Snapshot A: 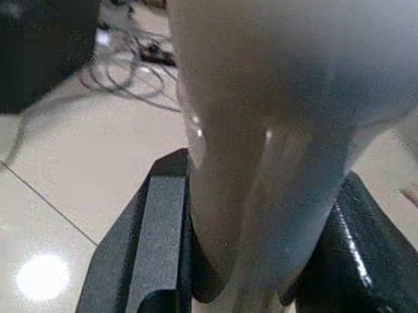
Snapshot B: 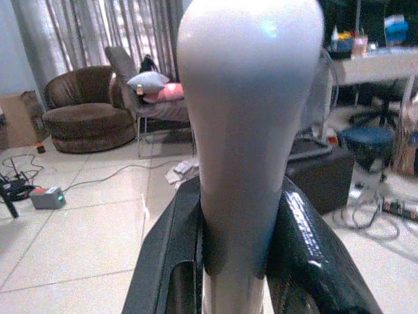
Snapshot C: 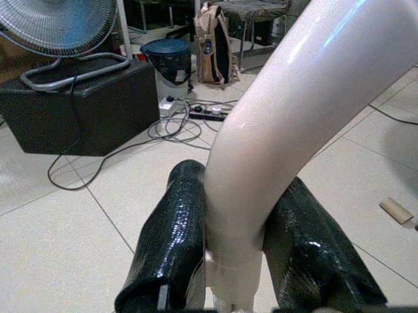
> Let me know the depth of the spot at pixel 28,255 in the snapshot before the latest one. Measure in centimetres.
About 112 cm.
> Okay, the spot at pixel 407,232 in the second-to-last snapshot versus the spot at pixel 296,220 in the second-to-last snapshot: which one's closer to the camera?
The spot at pixel 296,220 in the second-to-last snapshot, by the look of it.
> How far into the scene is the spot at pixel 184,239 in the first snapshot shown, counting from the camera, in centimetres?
It's 7 cm away.
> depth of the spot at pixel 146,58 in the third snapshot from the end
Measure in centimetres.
It's about 137 cm away.
